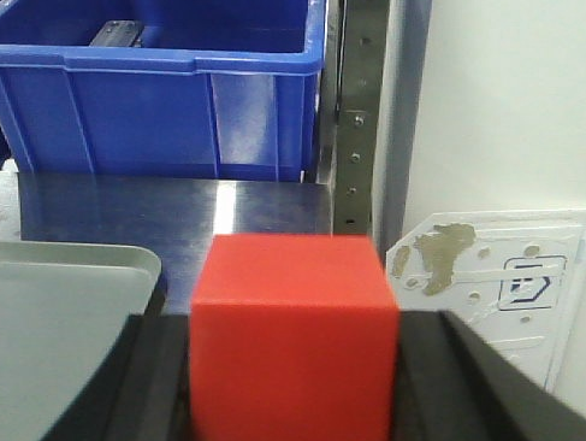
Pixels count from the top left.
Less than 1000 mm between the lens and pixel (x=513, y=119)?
yes
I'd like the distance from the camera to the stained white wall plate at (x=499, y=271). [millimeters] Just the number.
893
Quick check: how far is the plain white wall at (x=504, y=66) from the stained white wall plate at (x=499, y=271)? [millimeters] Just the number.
304
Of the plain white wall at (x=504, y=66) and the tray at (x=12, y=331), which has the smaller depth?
tray
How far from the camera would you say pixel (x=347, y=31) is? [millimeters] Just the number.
661
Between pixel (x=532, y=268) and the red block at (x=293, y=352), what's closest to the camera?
red block at (x=293, y=352)
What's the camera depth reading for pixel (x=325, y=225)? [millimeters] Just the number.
550
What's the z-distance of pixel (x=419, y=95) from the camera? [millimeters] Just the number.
800
